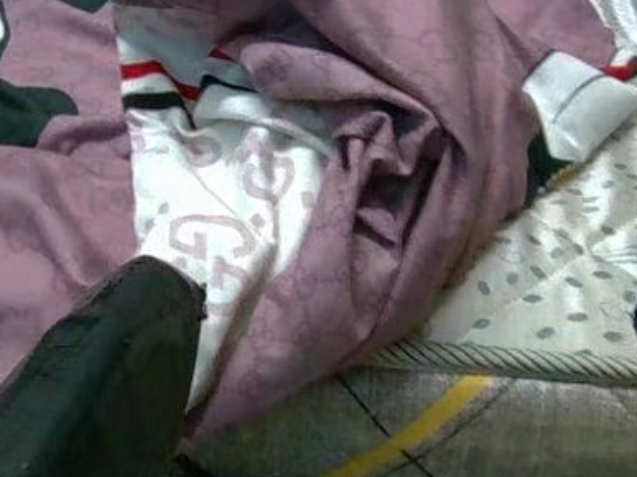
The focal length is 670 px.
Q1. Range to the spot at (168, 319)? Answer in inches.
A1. 3.4 in from the camera.

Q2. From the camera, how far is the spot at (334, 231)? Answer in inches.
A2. I'd estimate 8.6 in.

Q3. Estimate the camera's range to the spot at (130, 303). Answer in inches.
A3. It's roughly 3.3 in from the lens.

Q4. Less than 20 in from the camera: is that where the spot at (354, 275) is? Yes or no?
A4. Yes

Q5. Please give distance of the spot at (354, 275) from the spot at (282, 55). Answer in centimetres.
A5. Around 8.2 cm.

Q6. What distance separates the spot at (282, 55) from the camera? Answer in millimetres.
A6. Roughly 239 mm.

